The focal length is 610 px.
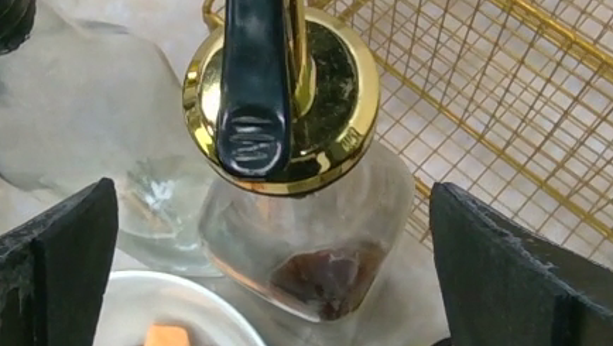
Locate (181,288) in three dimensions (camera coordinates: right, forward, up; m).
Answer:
(-0.059, 0.293, -0.054)

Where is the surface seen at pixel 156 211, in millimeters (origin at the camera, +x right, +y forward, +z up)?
(-59, 238, -14)

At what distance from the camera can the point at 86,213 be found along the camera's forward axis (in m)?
0.126

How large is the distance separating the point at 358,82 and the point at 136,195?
0.439ft

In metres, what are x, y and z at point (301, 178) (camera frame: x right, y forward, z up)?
(-0.001, 0.107, -0.001)

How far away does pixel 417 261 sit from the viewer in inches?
13.98

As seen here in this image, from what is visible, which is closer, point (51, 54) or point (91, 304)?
point (91, 304)

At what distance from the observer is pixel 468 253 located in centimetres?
12.1

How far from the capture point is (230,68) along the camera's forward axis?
0.080 metres

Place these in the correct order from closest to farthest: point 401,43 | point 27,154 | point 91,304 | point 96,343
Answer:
point 91,304 → point 27,154 → point 96,343 → point 401,43

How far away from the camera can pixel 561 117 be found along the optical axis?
36.5 centimetres

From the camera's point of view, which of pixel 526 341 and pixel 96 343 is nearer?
pixel 526 341

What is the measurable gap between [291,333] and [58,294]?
0.812ft

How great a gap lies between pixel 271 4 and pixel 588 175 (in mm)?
333

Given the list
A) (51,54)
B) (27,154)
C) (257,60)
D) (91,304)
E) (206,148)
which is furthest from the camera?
(27,154)

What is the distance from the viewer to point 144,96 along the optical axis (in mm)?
197

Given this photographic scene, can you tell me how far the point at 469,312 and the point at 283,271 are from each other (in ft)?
0.183

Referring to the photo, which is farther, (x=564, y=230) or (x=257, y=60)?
(x=564, y=230)

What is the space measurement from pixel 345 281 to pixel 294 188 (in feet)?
0.222

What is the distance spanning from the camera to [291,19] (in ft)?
0.281

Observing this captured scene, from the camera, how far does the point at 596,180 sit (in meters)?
0.362

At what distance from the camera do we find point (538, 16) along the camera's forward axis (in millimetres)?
227
